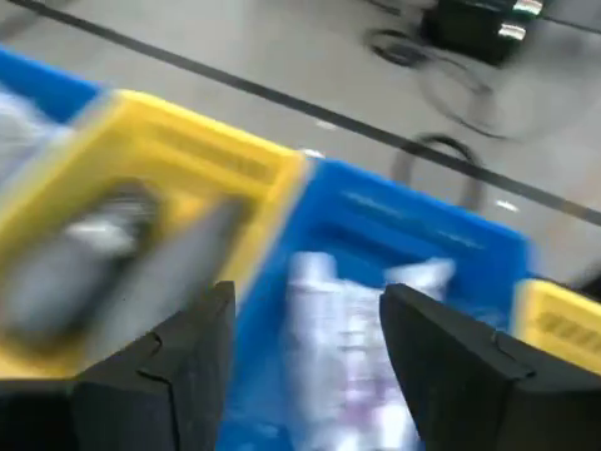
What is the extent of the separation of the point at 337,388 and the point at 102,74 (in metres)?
1.565

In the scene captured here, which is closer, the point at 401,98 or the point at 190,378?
the point at 190,378

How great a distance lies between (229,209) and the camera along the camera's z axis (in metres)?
0.212

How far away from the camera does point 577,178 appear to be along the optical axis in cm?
150.7

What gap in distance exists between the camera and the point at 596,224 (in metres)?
1.406

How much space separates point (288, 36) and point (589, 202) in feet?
4.201

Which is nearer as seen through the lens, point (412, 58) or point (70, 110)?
point (70, 110)

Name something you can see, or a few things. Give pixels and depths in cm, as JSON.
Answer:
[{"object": "yellow bin", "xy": [203, 143], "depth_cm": 21.1}, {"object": "white labelled sachet", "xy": [347, 312], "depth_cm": 21.4}, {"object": "blue bin", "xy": [415, 214], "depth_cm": 21.1}]

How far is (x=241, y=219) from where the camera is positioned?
8.18 inches

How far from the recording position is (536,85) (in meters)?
1.832

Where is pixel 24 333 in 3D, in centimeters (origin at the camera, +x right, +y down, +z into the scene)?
(-11.1, 4.4, 15.4)

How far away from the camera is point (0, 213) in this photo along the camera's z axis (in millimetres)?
165

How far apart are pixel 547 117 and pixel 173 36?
1.529 m

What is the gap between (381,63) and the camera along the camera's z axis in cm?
173.2

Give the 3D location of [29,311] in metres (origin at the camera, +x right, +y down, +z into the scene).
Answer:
(-0.112, 0.036, 0.159)

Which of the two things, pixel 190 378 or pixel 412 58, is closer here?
pixel 190 378

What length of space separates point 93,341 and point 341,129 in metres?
1.393

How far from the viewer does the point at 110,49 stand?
4.953ft
